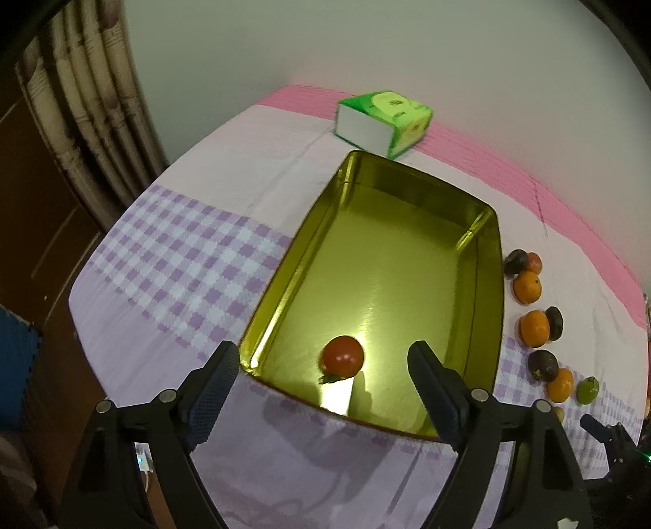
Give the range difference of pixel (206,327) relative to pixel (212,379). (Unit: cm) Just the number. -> 11.0
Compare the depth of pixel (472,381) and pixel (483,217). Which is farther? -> pixel (483,217)
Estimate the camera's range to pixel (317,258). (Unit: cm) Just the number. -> 22.7
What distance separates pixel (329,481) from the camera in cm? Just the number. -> 14.2
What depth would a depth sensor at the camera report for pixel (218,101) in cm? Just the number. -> 54.8
